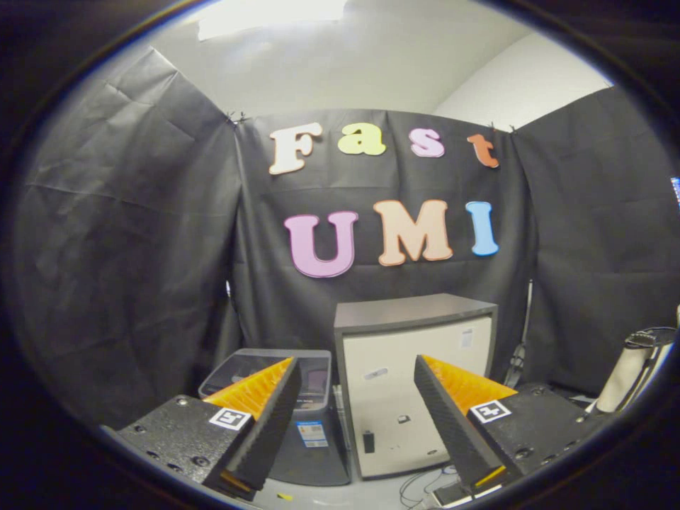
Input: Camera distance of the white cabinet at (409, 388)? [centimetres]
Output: Approximately 42.4 centimetres.
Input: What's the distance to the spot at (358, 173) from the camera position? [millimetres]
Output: Close to 954 millimetres.
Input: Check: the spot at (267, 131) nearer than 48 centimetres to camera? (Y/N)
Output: N
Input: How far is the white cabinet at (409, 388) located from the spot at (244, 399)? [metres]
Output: About 0.475 metres apart.
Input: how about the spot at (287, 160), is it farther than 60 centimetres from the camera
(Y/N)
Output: Y
